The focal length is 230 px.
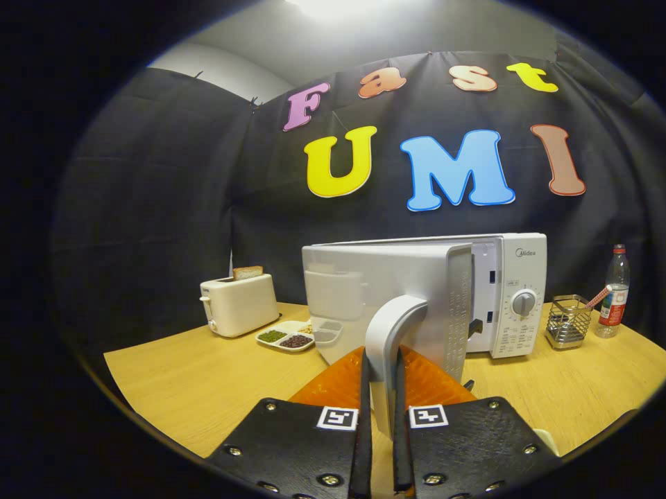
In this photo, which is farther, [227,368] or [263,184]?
[263,184]

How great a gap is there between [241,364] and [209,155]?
3.267 ft

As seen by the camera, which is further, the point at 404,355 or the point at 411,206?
the point at 411,206

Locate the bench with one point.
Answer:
(196, 387)

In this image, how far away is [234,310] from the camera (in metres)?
0.53

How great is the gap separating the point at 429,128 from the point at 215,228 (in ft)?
3.20

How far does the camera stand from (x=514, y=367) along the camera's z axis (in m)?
0.23

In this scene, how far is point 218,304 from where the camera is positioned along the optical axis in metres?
0.50

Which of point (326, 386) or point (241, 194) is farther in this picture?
point (241, 194)

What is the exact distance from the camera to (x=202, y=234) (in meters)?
0.89

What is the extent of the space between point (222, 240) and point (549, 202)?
1.26 m

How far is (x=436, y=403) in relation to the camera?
0.210 feet

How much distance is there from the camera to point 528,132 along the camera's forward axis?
422 mm

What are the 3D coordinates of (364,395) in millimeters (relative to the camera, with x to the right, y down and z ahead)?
(9, 70, 77)

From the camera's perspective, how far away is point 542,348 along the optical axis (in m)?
0.24

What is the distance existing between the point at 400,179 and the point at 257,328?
678mm

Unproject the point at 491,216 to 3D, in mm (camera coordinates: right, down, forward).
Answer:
(443, -116, 526)

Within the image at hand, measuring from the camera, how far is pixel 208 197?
90.3 centimetres
